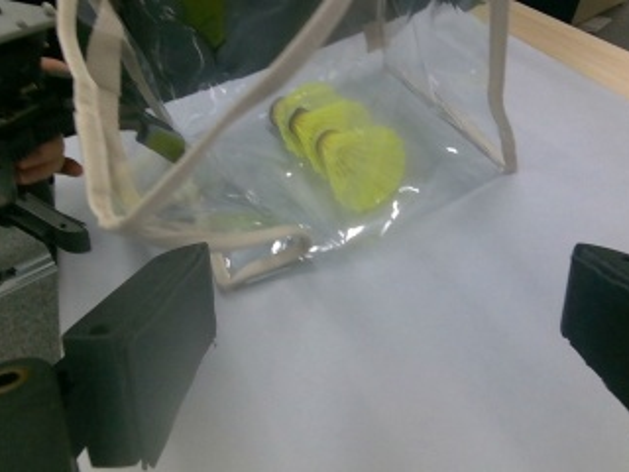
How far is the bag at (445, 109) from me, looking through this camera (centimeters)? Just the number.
38.9
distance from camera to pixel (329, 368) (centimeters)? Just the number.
25.7
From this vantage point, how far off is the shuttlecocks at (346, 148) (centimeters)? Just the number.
31.0
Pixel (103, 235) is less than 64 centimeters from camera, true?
yes
